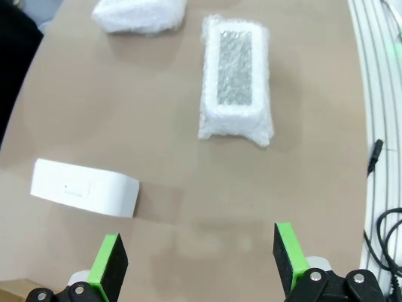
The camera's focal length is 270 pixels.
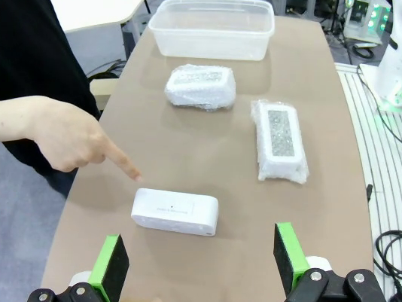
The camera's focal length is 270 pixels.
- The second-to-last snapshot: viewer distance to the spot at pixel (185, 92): 15.1 inches.
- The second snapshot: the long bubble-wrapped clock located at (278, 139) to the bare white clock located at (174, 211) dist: 9.1 inches.
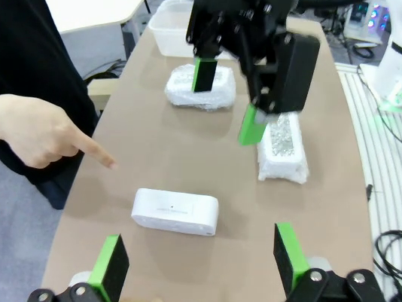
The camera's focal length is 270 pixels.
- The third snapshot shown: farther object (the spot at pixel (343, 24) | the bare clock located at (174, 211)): The spot at pixel (343, 24).
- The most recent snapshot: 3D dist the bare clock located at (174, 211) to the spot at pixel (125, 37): 64.4 inches.
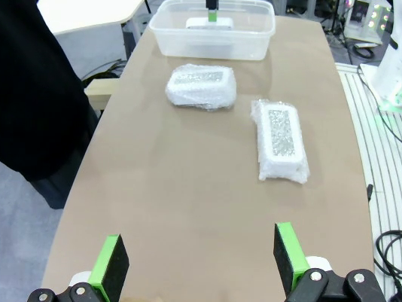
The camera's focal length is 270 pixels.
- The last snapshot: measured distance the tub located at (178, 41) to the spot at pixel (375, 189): 25.5 inches.
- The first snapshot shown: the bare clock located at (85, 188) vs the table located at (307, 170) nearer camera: The bare clock.
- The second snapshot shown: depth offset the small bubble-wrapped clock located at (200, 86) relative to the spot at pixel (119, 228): 3.9 inches.
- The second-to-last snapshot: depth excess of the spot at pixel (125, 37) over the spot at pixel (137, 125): 43.6 inches.
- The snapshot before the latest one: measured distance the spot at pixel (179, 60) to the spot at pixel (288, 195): 18.3 inches.
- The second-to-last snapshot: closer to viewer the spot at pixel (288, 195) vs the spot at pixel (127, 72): The spot at pixel (288, 195).
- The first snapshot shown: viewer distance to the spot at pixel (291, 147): 13.4 inches.
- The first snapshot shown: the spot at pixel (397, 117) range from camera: 18.1 inches.
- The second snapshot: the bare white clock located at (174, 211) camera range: 16.0 inches.
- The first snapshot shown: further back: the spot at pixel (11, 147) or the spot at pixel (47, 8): The spot at pixel (47, 8).
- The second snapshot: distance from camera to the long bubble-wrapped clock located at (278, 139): 19.4 inches.
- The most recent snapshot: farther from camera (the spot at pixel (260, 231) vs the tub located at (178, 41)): The tub located at (178, 41).
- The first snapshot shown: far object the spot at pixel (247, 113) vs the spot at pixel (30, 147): The spot at pixel (30, 147).
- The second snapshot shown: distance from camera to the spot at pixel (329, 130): 22.3 inches.
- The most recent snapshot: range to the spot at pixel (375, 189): 24.2 inches.
